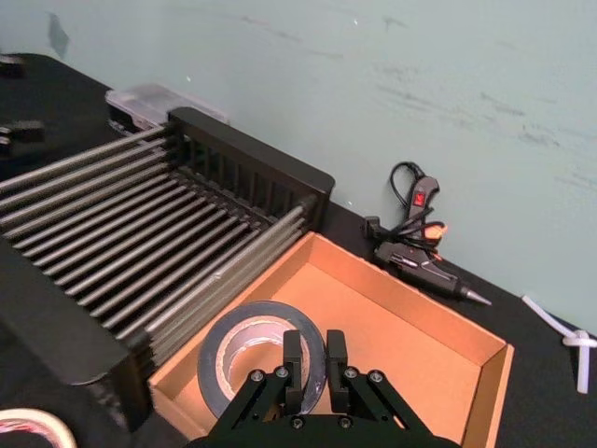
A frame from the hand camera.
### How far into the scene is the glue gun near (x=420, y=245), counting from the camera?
37.1 centimetres

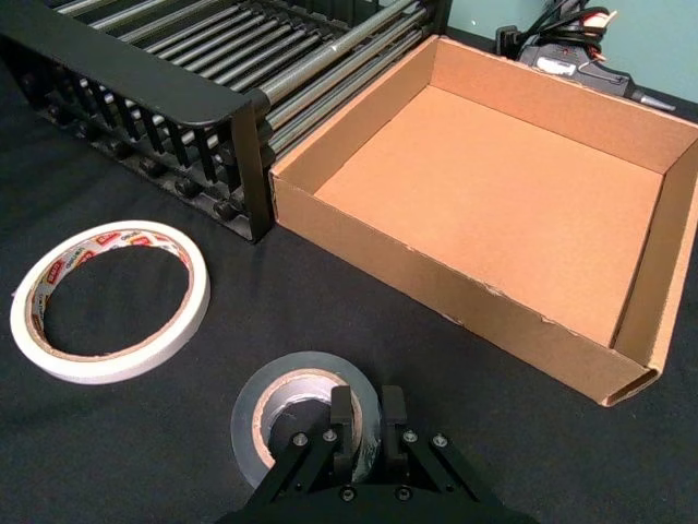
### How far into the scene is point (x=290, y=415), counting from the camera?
18.6 centimetres

